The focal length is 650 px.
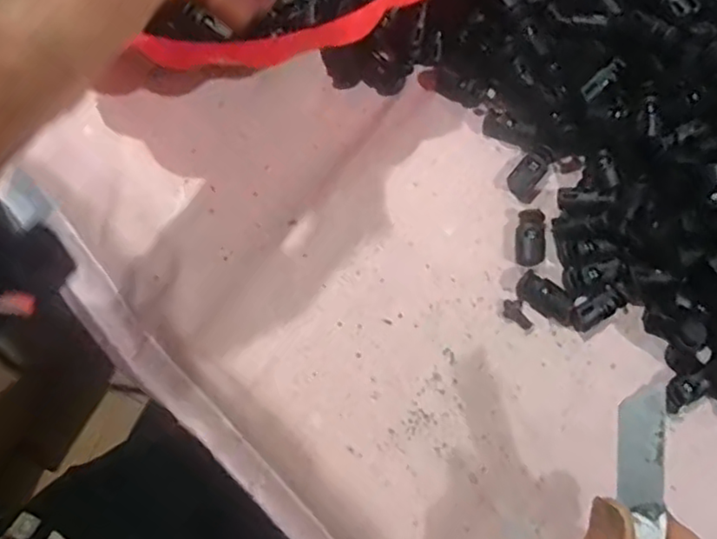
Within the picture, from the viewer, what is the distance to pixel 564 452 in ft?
0.987

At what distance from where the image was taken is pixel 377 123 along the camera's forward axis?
0.349 meters

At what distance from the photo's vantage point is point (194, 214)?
337 mm

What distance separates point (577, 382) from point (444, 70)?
17.4 cm

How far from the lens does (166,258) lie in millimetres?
330

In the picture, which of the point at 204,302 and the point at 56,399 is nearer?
the point at 204,302

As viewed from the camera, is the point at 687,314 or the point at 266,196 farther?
the point at 266,196

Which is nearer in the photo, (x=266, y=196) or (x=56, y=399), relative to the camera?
(x=266, y=196)

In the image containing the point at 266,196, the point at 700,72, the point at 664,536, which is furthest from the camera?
the point at 266,196

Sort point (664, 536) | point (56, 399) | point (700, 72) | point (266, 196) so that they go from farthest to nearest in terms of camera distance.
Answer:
point (56, 399)
point (266, 196)
point (700, 72)
point (664, 536)

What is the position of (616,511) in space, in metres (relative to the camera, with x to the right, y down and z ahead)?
(0.095, 0.089, 0.238)

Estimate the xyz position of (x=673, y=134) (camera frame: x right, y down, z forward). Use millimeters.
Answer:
(144, -62, 298)

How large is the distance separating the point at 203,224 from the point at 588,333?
0.200 m

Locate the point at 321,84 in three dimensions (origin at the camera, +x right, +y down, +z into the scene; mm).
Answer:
(-20, -101, 357)

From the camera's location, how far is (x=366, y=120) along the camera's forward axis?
0.351 metres

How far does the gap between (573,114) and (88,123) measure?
0.253m

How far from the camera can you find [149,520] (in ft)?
1.425

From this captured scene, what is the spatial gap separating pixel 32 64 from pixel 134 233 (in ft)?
0.451

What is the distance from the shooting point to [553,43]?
321 millimetres

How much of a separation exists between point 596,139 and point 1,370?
25.82 inches

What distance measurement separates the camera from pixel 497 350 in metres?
0.315

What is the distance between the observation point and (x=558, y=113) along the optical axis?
0.327 meters

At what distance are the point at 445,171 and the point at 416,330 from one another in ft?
0.281
